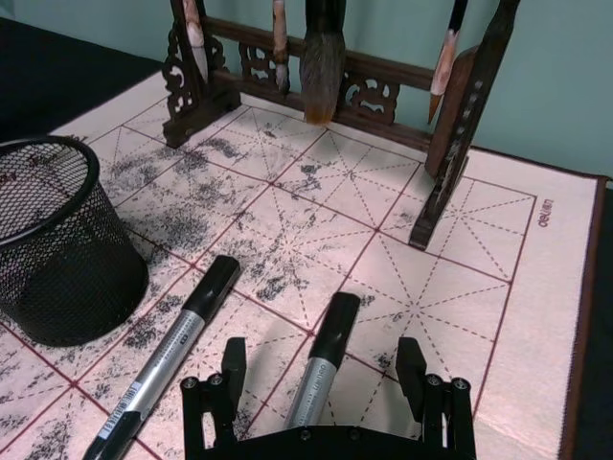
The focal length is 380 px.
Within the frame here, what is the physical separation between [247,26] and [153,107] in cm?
17.4

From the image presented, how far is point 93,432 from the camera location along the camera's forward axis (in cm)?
19.8

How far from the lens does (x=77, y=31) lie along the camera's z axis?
0.56m

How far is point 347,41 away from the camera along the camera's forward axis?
36.8cm

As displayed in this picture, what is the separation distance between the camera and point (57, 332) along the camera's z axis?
0.722 ft

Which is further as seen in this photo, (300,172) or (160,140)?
(160,140)

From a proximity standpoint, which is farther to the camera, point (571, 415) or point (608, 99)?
point (608, 99)

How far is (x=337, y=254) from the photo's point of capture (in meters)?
0.28

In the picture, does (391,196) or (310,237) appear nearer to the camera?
(310,237)

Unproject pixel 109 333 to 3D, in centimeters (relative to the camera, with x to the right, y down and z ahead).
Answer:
(-12.3, 6.5, 23.8)

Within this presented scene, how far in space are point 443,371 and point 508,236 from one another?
0.410ft

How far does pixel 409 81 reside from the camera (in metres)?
0.25

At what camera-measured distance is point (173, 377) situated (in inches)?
8.61

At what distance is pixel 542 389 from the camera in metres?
0.21

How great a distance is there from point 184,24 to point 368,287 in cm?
26.0

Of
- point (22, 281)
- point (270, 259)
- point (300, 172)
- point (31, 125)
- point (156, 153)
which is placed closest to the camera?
point (22, 281)

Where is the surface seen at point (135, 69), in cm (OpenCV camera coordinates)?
(-22.0, -21.0, 48.8)

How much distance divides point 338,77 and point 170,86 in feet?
0.55

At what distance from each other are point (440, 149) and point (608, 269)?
143 mm

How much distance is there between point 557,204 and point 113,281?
0.33m

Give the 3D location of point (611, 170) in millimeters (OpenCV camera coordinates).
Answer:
(267, -52, 325)

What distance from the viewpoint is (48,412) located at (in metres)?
0.20

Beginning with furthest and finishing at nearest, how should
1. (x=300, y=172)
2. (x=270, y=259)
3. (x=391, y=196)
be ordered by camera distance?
(x=300, y=172)
(x=391, y=196)
(x=270, y=259)
